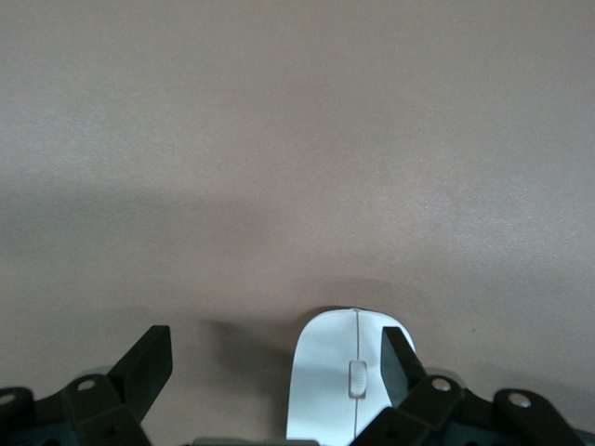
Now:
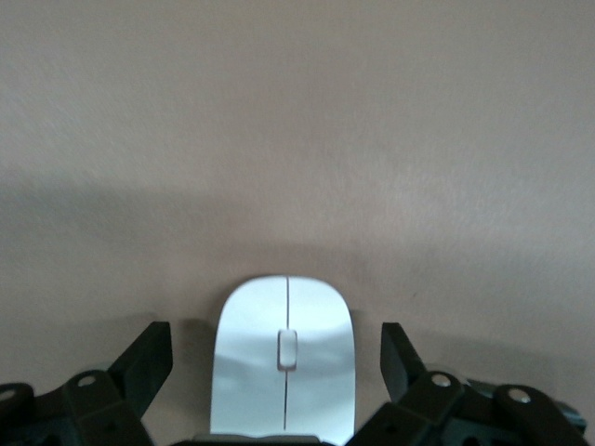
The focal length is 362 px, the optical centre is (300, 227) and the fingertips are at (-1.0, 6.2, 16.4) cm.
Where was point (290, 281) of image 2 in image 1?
[359, 314]
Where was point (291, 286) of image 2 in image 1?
[360, 319]
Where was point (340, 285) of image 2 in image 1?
[405, 320]
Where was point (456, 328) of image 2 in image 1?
[513, 363]
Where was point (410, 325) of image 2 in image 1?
[469, 359]
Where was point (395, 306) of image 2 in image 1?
[456, 340]
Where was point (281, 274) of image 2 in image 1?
[351, 307]
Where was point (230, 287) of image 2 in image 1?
[303, 317]
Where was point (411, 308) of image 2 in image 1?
[471, 342]
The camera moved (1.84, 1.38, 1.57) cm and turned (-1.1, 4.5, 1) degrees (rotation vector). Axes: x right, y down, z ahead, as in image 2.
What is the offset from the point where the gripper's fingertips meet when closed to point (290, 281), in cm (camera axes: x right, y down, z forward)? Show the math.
Same point in image 1: (359, 314)
Lens distortion: small
Without the rotation = (359, 314) rotated by (1.1, -4.5, -1) degrees = (331, 305)
Disparity in x = 331 - 290 = 41 px
Pixels from centre = 331 - 300 = 31 px
Depth = (focal length * move right - pixels from centre * move ahead) / disparity = (362 * 1.84 - 31 * 1.57) / 41 = (666.08 - 48.67) / 41 = 617.41 / 41 = 15.1 cm
Right of the camera = (x - centre x) * depth / focal length = (290 - 300) * 15.1 / 362 = -0.4 cm
Down from the camera = (y - centre y) * depth / focal length = (281 - 227) * 15.1 / 362 = 2.3 cm
From the fingertips = (right, down, depth) - fingertips = (-0.4, 2.3, 15.1) - (-1.0, 6.2, 16.4) = (0.6, -3.9, -1.3) cm
Between the fingers? no
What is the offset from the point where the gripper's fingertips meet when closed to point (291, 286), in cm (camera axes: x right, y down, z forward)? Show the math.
Same point in image 1: (360, 319)
Lens distortion: small
Without the rotation = (360, 319) rotated by (1.1, -4.5, -1) degrees = (332, 310)
Disparity in x = 332 - 291 = 41 px
Pixels from centre = 332 - 300 = 32 px
Depth = (focal length * move right - pixels from centre * move ahead) / disparity = (362 * 1.84 - 32 * 1.57) / 41 = (666.08 - 50.24) / 41 = 615.84 / 41 = 15.0 cm
Right of the camera = (x - centre x) * depth / focal length = (291 - 300) * 15.0 / 362 = -0.4 cm
Down from the camera = (y - centre y) * depth / focal length = (286 - 227) * 15.0 / 362 = 2.4 cm
From the fingertips = (right, down, depth) - fingertips = (-0.4, 2.4, 15.0) - (-1.0, 6.2, 16.4) = (0.6, -3.8, -1.4) cm
Between the fingers? no
